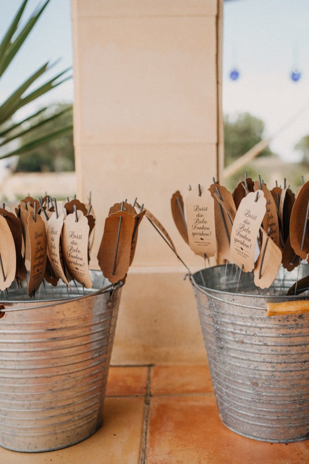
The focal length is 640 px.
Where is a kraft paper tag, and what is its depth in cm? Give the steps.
Pixel: (36, 252)
Opposite edges: (32, 295), (36, 215)
Span in pixels = √((36 - 32)² + (295 - 215)²) = 80 px
Physical span ≈ 9.7 cm
Depth = focal length × physical span / span in pixels = 640 × 9.7 / 80 = 77.6 cm
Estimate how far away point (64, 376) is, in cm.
77.3
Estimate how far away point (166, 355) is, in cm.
100.8
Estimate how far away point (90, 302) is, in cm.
77.5
